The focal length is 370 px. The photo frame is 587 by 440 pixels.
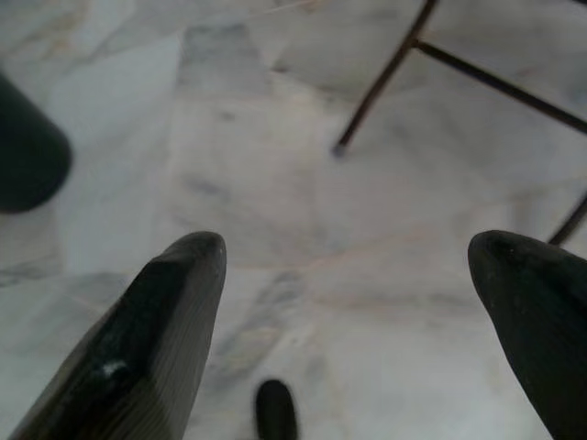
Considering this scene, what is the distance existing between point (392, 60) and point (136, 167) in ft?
1.894

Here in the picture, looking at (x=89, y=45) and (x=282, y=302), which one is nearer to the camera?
(x=282, y=302)

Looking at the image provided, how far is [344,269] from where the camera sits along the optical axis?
691 millimetres

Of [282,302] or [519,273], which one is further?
[282,302]

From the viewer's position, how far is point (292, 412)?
617 millimetres

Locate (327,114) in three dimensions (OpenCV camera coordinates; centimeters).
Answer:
(7.7, -22.8, 81.8)

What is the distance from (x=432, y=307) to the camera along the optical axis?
0.670 metres

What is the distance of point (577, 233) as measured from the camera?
767 mm

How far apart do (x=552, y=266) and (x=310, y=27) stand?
0.919m

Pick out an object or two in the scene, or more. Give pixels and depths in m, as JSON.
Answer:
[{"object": "table leg", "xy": [385, 73], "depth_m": 0.728}]

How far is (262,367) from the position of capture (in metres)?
0.641

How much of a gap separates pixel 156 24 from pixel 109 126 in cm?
28.1

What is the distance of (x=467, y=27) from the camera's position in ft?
2.797

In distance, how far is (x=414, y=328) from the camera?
65.5 cm

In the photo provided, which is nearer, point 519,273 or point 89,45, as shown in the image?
point 519,273

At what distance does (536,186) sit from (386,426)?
0.581m

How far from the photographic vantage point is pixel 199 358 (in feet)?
0.260

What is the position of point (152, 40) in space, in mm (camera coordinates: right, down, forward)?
(-335, -423, 884)
